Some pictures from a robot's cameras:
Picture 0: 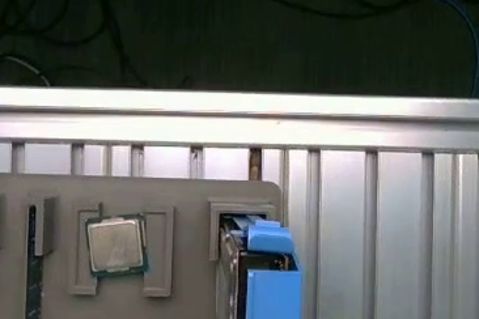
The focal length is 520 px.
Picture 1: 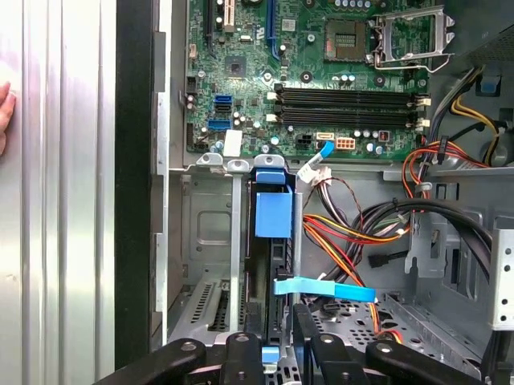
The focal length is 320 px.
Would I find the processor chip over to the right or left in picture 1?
right

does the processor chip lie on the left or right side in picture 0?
left

